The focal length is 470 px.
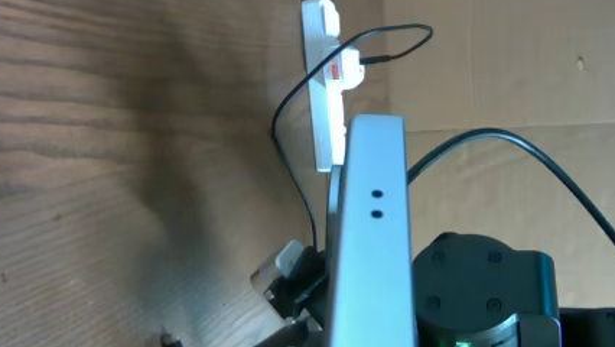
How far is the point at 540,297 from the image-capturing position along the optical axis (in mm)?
203

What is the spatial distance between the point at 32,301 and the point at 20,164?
0.068 metres

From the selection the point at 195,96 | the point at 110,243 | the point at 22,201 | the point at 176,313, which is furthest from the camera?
the point at 195,96

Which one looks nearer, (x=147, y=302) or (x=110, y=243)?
(x=110, y=243)

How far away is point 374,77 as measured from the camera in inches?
34.76

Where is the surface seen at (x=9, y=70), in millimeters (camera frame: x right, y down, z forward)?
(-140, -48, 237)

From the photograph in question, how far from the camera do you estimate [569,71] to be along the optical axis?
0.836m

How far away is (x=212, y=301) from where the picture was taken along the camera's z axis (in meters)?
0.383

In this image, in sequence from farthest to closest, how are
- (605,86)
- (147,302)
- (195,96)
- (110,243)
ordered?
(605,86), (195,96), (147,302), (110,243)

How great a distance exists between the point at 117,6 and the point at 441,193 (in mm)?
798

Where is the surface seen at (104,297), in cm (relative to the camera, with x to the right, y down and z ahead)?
(-11.8, 7.3, 28.3)

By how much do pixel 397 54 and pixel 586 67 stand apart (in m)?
0.357

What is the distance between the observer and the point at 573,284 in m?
0.891

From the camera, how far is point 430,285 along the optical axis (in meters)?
0.221

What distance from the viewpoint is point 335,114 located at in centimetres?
59.5

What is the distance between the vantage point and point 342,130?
0.610 metres

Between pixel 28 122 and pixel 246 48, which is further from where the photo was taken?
pixel 246 48

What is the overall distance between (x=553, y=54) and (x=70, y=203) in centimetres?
85.6

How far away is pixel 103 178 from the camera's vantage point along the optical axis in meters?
0.286

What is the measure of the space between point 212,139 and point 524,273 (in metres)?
0.265

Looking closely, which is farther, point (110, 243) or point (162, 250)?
point (162, 250)

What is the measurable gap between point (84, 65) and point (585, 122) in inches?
33.76

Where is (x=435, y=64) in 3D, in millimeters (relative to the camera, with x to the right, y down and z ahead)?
(260, -220, 941)
